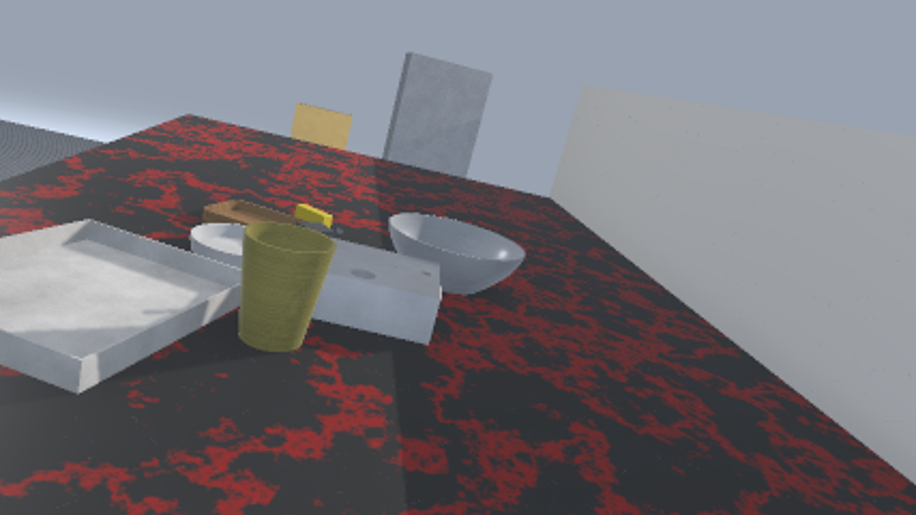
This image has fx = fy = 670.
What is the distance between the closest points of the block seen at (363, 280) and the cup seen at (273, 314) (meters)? 0.03 m.
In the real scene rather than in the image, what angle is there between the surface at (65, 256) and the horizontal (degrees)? 2°.
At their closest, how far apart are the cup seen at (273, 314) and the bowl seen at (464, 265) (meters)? 0.21 m.
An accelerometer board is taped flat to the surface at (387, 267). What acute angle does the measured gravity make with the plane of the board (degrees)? 90°.
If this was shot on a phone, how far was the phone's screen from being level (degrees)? 75°.
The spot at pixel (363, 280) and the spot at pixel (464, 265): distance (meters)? 0.18 m.
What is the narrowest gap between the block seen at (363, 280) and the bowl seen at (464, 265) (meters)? 0.01 m.
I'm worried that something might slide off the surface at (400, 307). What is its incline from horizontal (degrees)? 90°.
